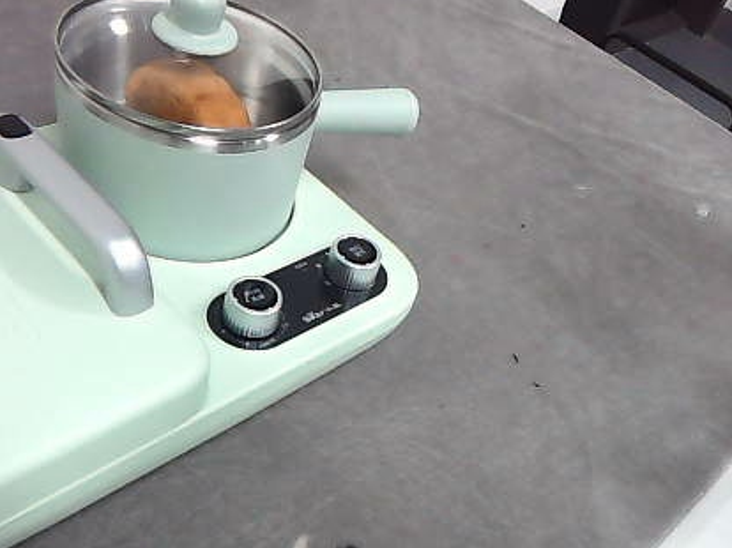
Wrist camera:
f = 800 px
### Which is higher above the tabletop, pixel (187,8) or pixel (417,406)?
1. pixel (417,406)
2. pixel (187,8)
2. pixel (187,8)

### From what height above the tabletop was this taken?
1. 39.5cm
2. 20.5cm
1. 39.5cm

